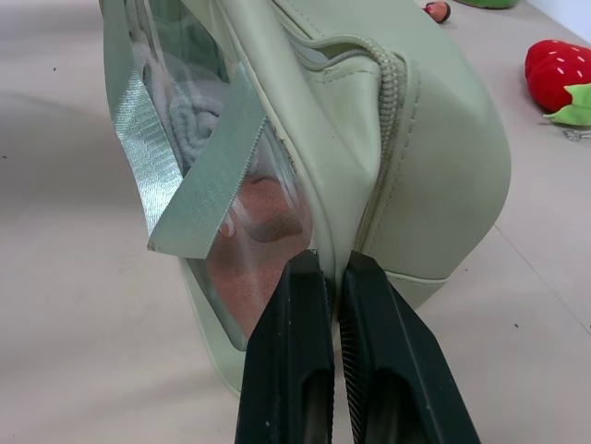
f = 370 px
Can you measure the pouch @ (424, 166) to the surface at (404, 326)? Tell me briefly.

About 4.9 centimetres apart.

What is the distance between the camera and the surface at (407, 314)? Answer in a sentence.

The camera is 7.0 centimetres from the surface at (407, 314).

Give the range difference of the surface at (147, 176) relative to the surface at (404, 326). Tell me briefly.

10.7 centimetres farther.

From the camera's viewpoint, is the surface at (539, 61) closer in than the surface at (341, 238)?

no

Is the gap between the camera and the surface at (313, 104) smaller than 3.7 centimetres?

no

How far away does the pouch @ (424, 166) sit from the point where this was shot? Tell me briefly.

Looks like 9.9 centimetres.

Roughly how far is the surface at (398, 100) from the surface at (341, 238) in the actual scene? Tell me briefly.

approx 3.6 centimetres

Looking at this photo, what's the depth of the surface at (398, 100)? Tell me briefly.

About 8.7 centimetres.

